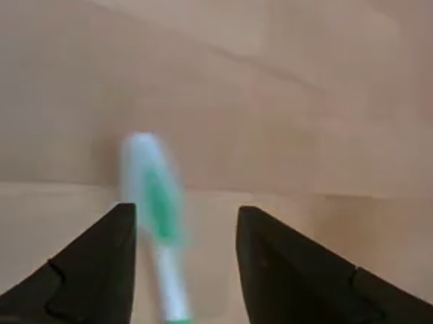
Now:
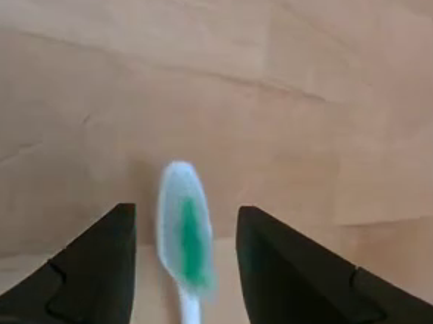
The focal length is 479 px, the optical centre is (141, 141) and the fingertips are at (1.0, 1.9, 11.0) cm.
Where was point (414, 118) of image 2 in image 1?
[380, 110]
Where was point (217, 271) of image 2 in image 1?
[187, 226]
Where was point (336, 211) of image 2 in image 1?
[311, 182]
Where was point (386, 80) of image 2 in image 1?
[360, 74]
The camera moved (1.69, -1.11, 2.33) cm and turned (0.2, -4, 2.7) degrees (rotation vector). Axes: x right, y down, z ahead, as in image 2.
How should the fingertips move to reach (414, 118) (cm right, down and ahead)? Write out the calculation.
Same point in image 1: (380, 110)
Lens distortion: small
Without the rotation = (380, 110) rotated by (-0.2, 4, -2.7) degrees = (421, 98)
Parallax in y = 98 - 118 = -20 px
Pixels from centre = 98 - 141 = -43 px
Depth = (focal length × move down - pixels from centre × move ahead) / parallax = (479 × (-1.11) - (-43) × 2.33) / (-20) = (-531.69 - (-100.19)) / (-20) = -431.5 / (-20) = 21.6 cm
Right of the camera ≈ 12.5 cm
Down from the camera ≈ -1.1 cm
Offset = (right, down, depth) - fingertips = (12.5, -1.1, 21.6) - (1.0, 1.9, 11.0) = (11.5, -3.0, 10.6) cm
Between the fingers? no
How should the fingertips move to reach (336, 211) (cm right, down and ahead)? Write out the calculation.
Same point in image 1: (311, 182)
Lens distortion: small
Without the rotation = (311, 182) rotated by (-0.2, 4, -2.7) degrees = (352, 176)
Parallax in y = 176 - 211 = -35 px
Pixels from centre = 176 - 141 = 35 px
Depth = (focal length × move down - pixels from centre × move ahead) / parallax = (479 × (-1.11) - 35 × 2.33) / (-35) = (-531.69 - 81.55) / (-35) = -613.24 / (-35) = 17.5 cm
Right of the camera = (x - centre x) × depth / focal length = (336 - 141) × 17.5 / 479 = 7.1 cm
Down from the camera = (y - centre y) × depth / focal length = (211 - 141) × 17.5 / 479 = 2.6 cm
Offset = (right, down, depth) - fingertips = (7.1, 2.6, 17.5) - (1.0, 1.9, 11.0) = (6.1, 0.7, 6.5) cm
Between the fingers? no
